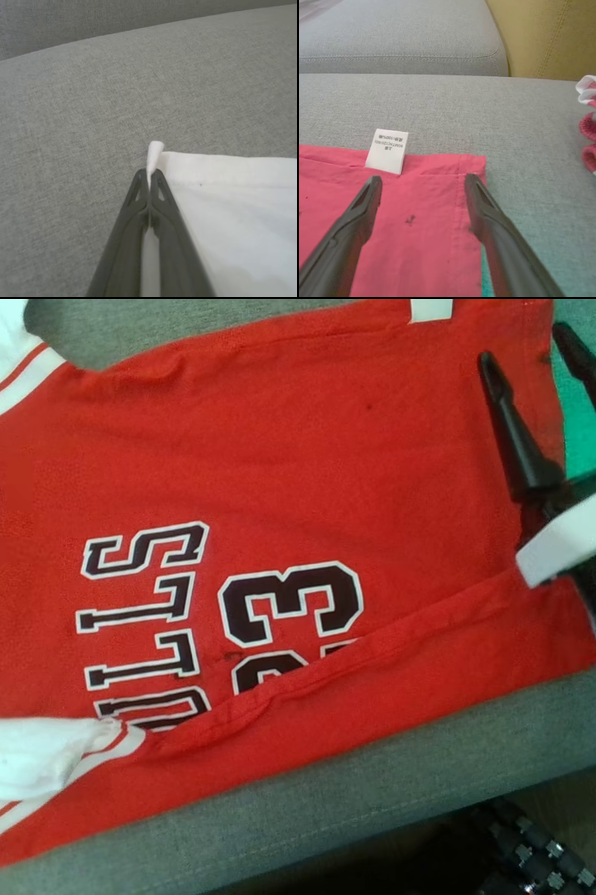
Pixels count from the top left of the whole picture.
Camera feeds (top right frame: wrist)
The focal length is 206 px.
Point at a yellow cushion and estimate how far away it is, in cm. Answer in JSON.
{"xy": [591, 36], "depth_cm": 30.7}
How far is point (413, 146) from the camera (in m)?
0.17
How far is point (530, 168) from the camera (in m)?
0.15
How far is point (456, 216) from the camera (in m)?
0.13
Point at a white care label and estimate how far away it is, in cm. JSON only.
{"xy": [387, 150], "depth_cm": 15.3}
